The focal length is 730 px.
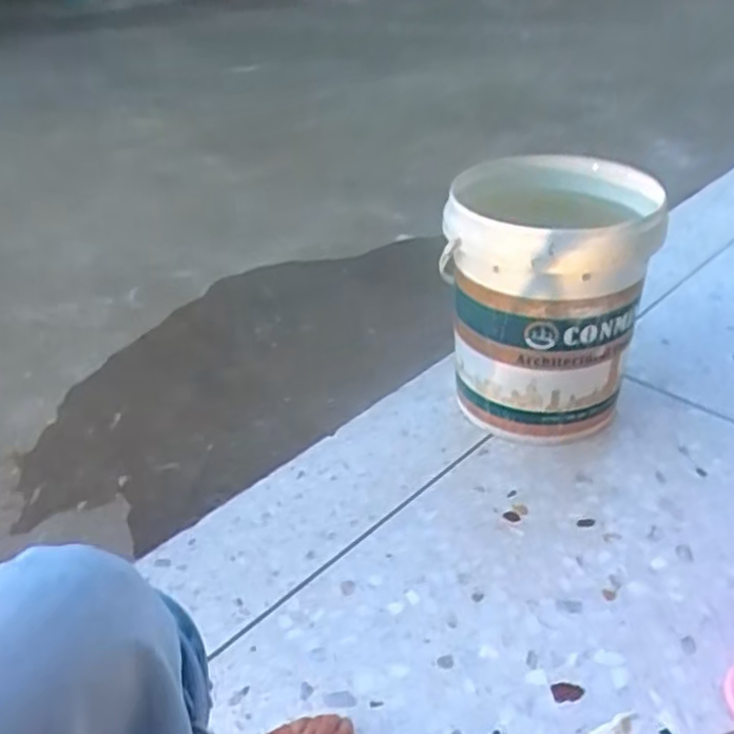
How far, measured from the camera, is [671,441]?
112.8cm

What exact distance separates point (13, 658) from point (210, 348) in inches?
48.56

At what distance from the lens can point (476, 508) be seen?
1040 mm

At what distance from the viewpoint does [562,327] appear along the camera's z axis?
3.311ft

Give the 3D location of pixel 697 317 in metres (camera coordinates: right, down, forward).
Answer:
(0.644, -0.096, 1.419)

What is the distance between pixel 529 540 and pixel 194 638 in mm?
637

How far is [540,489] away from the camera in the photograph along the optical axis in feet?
3.465

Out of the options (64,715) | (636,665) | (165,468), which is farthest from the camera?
(165,468)

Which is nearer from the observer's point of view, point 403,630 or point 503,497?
point 403,630

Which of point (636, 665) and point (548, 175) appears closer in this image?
point (636, 665)

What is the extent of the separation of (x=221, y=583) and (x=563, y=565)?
44.7 centimetres

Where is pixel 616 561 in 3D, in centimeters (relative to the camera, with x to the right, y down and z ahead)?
(32.3, 25.2, 94.3)

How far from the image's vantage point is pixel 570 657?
2.729 feet

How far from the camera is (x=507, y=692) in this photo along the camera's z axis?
31.68 inches

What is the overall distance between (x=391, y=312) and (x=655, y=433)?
1.830 feet

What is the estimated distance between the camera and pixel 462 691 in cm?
80.9

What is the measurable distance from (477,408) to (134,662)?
87.5 cm

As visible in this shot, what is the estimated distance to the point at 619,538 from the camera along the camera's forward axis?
0.975m

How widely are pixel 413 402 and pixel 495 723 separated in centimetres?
56.4

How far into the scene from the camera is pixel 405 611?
2.972ft

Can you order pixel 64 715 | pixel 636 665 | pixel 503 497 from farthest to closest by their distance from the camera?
pixel 503 497
pixel 636 665
pixel 64 715

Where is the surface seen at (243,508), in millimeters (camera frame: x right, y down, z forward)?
(-181, 207, 1063)
